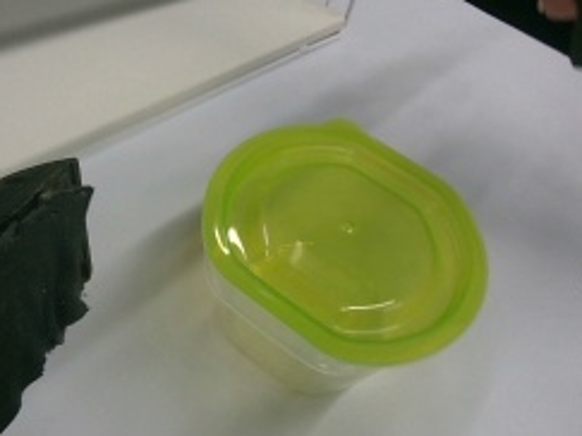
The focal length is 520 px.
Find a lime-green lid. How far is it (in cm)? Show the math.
Location: (341, 233)
Endpoints: (225, 161), (468, 323)
Span in the image = √((468 - 225)² + (323 - 161)²) = 292 px
Actual span ≈ 10.1 cm
Distance = focal length × actual span / span in the image = 520 × 10.1 / 292 = 18.0 cm
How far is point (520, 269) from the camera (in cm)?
28.3
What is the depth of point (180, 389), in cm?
19.2
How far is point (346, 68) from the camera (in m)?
0.389
